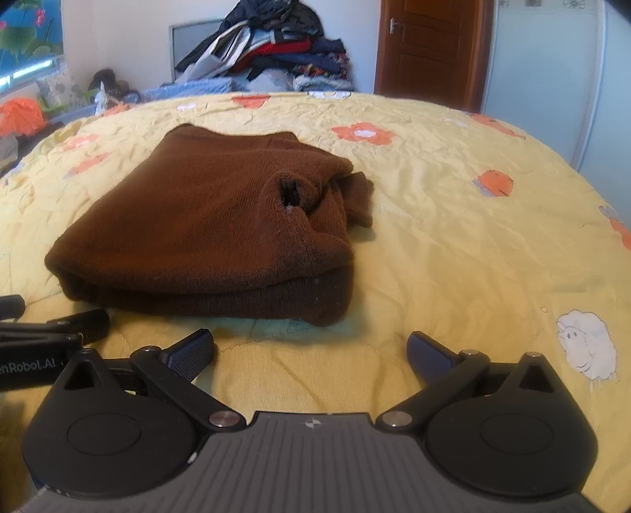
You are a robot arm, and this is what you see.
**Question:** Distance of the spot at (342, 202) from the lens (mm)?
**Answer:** The camera is 180 millimetres from the spot at (342, 202).

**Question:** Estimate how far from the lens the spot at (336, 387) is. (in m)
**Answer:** I'd say 0.12 metres.

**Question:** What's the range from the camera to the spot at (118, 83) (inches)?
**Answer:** Close to 73 inches.

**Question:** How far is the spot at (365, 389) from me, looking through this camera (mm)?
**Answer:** About 122 millimetres from the camera.

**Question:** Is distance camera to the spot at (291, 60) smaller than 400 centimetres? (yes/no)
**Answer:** yes

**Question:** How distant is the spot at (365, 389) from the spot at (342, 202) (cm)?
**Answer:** Around 11 centimetres, point to point.

